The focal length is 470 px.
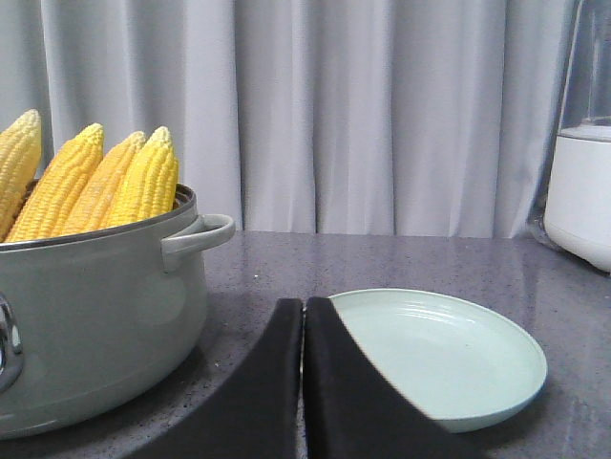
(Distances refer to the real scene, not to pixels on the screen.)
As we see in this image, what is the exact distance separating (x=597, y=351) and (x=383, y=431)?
43.1cm

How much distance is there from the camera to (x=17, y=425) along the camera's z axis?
0.27m

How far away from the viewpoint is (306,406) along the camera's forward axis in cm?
10.3

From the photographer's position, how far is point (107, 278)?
28.7 cm

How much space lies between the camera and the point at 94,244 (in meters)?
0.28

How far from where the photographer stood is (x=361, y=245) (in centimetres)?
71.1

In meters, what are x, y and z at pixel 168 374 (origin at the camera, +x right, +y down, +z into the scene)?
(-0.101, 0.115, 0.340)

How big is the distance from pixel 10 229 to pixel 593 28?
70.5 cm

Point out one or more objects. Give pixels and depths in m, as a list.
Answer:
- green plate (449, 355): 0.388 m
- corn (106, 183): 0.405 m
- white appliance (581, 191): 0.596 m
- pot (96, 326): 0.286 m

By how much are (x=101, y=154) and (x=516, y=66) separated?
1.908ft

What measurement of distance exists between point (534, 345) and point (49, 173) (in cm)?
42.5

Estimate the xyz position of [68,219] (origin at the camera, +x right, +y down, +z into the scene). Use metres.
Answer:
(-0.198, 0.005, 0.389)

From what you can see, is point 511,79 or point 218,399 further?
point 511,79

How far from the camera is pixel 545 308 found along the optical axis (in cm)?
49.9

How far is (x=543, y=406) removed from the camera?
1.110 ft

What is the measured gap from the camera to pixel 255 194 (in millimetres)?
783

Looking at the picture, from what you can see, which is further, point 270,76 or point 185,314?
point 270,76

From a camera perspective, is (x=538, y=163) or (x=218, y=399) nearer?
(x=218, y=399)
